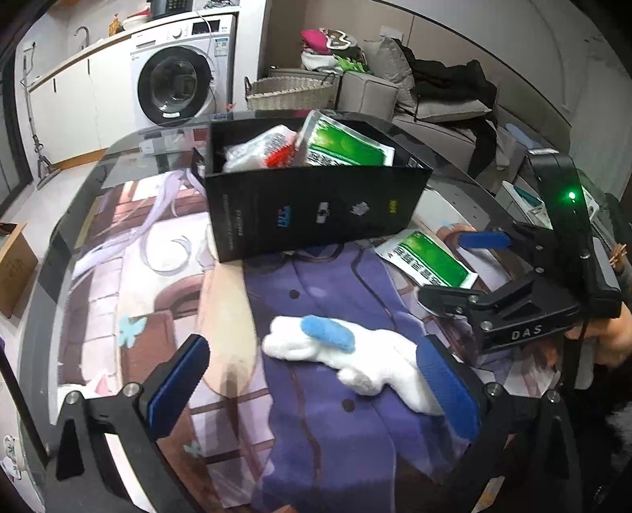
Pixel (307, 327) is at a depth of 0.122 metres.
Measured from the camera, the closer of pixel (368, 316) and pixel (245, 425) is pixel (245, 425).
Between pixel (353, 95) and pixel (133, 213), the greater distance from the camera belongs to pixel (353, 95).
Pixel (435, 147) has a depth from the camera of 1.214 metres.
